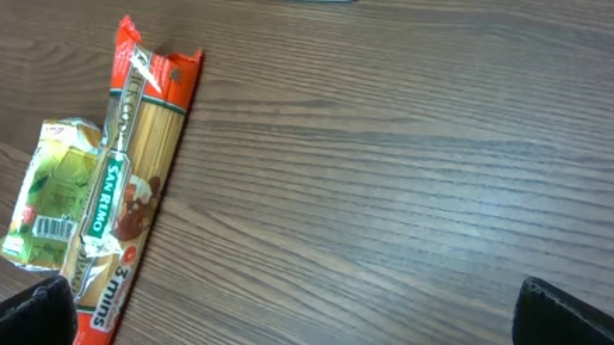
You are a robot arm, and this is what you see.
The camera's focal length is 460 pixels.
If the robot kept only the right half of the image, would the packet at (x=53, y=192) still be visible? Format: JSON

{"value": "no"}

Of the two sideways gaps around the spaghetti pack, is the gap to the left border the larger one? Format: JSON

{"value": "no"}

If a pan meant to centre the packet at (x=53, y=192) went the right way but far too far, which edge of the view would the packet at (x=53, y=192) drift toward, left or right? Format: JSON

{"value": "right"}

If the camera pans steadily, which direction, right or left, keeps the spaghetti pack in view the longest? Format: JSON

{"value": "left"}

